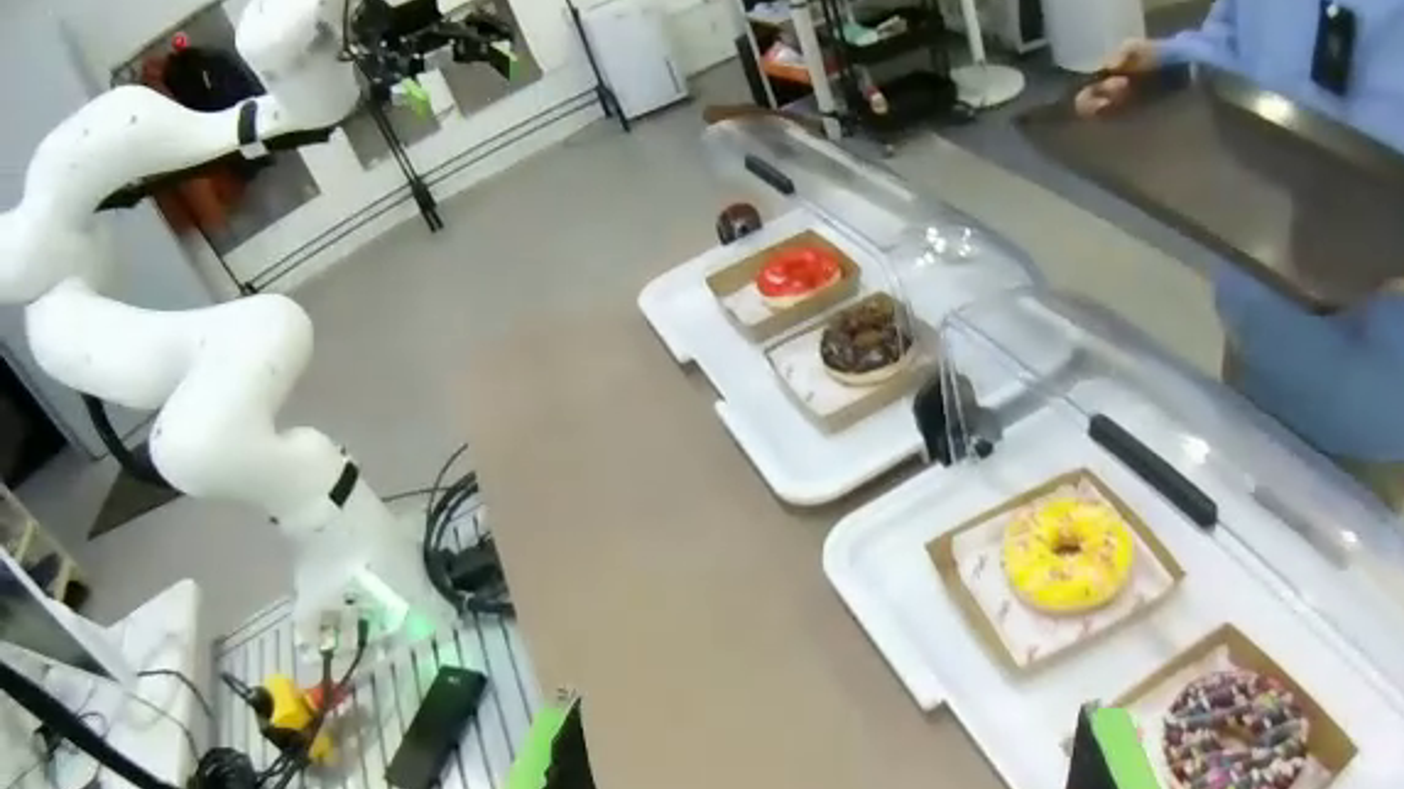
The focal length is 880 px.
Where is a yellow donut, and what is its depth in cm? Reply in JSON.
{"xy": [1069, 545], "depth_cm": 61.5}
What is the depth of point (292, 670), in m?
0.974
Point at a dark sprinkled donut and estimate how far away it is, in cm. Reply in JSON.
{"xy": [1238, 728], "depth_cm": 45.9}
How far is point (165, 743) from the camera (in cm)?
86.0
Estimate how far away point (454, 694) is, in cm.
87.4
